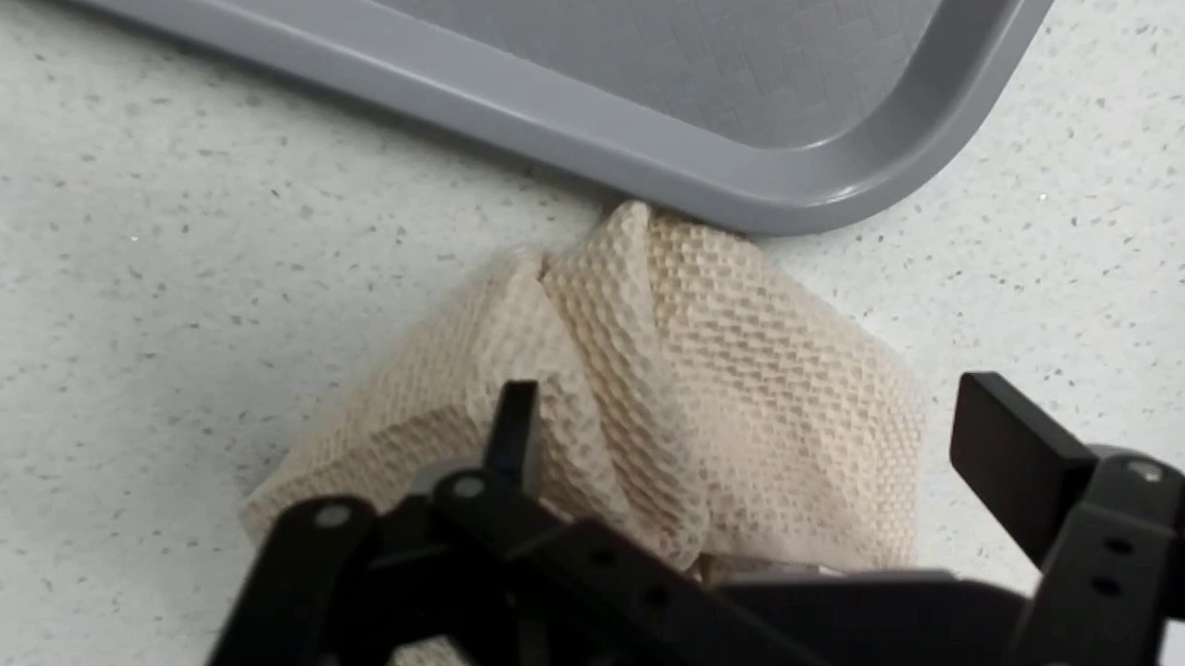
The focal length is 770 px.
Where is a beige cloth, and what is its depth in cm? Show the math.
Position in the image: (729, 405)
Edge pixels: (385, 364), (921, 410)
Span in pixels = √((921 - 385)² + (410 - 364)²) = 538 px
Physical span ≈ 16.2 cm
Distance = focal length × physical span / span in pixels = 770 × 16.2 / 538 = 23.2 cm
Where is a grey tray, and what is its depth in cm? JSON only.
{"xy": [761, 85], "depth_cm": 21.0}
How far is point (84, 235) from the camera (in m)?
0.21
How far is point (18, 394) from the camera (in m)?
0.22
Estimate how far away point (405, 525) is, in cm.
11.2
